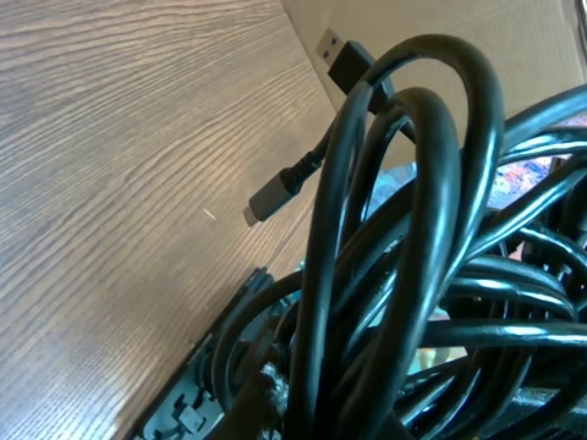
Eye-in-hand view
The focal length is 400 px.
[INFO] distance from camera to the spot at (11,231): 363 mm
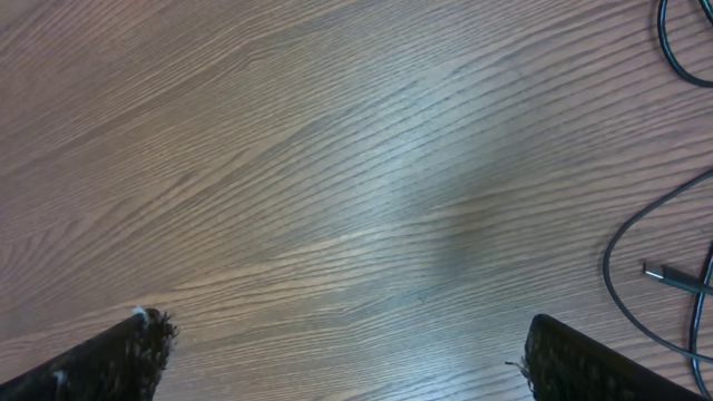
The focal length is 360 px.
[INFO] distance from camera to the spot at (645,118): 297 mm
